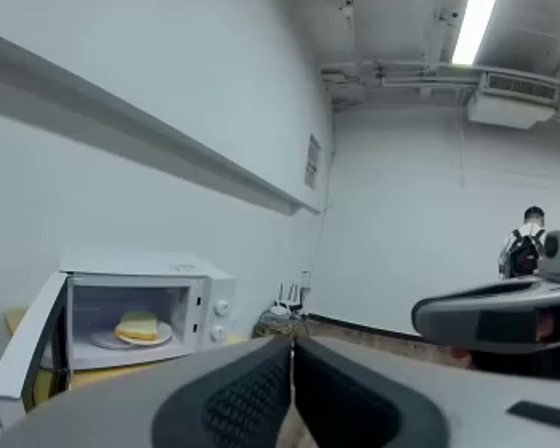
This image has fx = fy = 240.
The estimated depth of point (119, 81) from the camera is 701mm.
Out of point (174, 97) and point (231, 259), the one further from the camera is point (231, 259).
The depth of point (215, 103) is 1194mm.
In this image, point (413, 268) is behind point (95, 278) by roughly 2368mm.
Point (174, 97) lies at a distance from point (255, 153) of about 749mm.
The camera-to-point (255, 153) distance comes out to 1628mm.
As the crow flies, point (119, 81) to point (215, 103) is 561mm.
